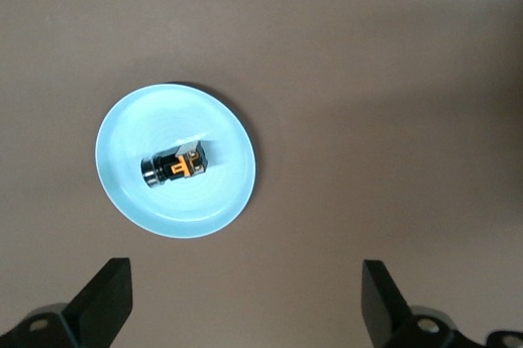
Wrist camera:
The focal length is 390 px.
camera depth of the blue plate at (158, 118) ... 17.3 inches.
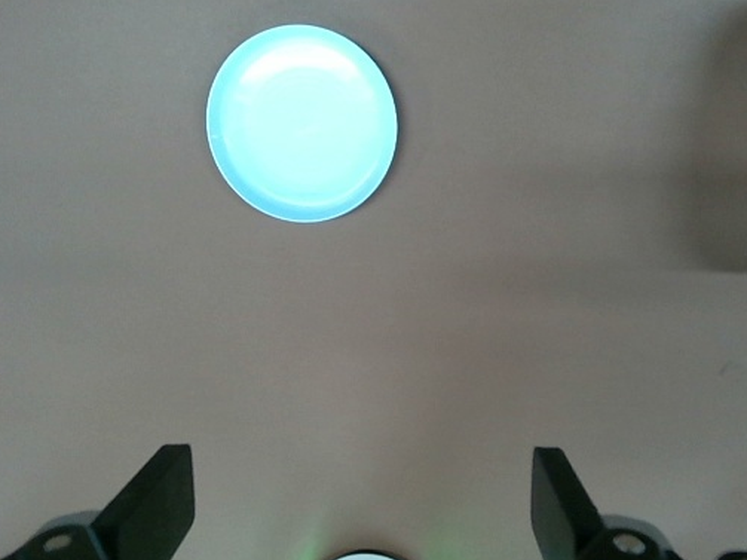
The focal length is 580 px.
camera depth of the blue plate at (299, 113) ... 21.9 inches.
